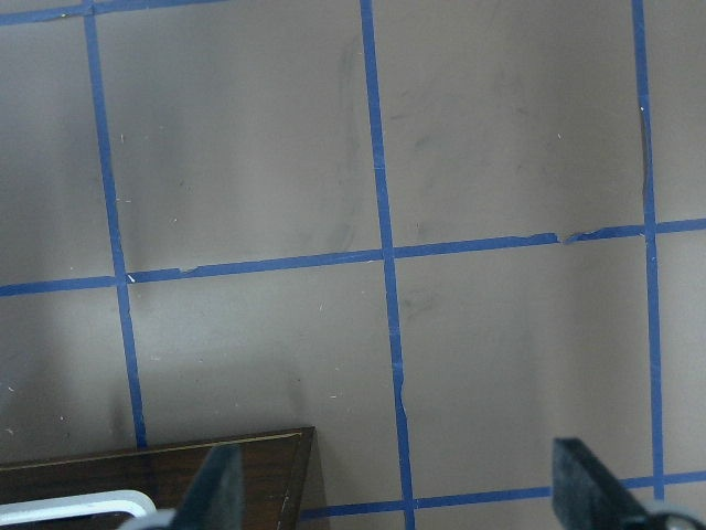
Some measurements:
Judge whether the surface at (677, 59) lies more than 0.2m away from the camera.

yes

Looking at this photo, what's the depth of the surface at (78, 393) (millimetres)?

around 477mm

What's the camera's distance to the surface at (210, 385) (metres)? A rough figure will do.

around 0.48m

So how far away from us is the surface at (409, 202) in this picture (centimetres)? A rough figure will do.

around 46cm

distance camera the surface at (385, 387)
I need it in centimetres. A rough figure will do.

around 48cm

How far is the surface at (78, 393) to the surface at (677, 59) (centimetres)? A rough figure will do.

around 62cm

